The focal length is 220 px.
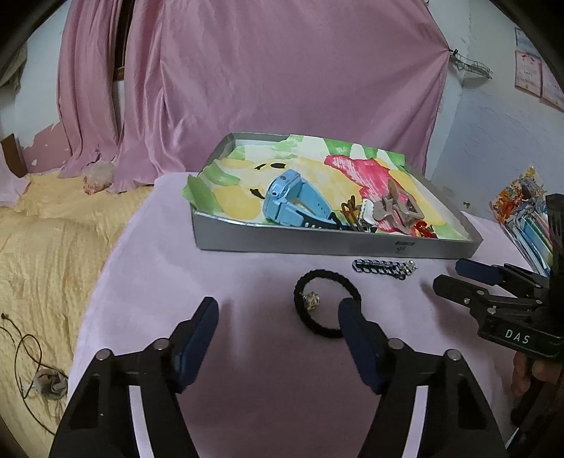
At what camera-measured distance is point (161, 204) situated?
21.2 centimetres

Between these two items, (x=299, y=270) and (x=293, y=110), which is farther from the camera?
(x=293, y=110)

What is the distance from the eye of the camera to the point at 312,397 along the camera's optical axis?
4.03 inches

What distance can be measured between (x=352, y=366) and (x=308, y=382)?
3.1 cm

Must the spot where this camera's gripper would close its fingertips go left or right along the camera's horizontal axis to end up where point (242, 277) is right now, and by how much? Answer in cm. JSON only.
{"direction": "left", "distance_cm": 2.7}

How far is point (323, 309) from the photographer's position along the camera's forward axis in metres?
0.15

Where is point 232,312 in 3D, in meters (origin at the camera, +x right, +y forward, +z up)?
(-0.031, 0.137, -0.044)

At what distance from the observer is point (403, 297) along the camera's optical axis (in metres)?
0.16

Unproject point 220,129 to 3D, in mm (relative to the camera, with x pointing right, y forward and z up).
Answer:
(-242, 779, 479)

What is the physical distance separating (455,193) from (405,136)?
50.1 centimetres

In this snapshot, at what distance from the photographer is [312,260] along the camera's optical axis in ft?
0.59

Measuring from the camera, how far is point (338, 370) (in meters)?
0.12

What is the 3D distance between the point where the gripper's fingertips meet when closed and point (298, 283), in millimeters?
32

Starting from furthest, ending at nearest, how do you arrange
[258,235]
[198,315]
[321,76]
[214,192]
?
[321,76] → [214,192] → [258,235] → [198,315]

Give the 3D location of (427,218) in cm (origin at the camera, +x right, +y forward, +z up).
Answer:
(22.3, 27.0, 4.2)

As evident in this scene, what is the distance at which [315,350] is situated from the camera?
0.12m

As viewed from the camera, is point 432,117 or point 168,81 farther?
point 432,117

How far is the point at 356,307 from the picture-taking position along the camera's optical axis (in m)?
0.10

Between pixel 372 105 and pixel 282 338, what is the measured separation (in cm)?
107.1

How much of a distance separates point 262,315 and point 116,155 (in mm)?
1302

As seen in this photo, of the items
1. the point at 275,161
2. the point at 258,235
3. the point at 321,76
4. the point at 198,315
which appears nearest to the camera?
the point at 198,315

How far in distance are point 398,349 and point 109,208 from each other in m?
0.89

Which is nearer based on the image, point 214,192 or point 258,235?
point 258,235

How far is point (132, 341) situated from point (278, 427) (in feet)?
0.34

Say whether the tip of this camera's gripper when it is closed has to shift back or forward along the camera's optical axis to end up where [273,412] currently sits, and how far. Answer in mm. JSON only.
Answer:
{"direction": "back", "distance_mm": 37}

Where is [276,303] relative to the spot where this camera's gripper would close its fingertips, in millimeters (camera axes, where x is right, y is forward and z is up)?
(-2, 17, -5)

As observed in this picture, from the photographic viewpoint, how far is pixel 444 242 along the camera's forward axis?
0.18 metres
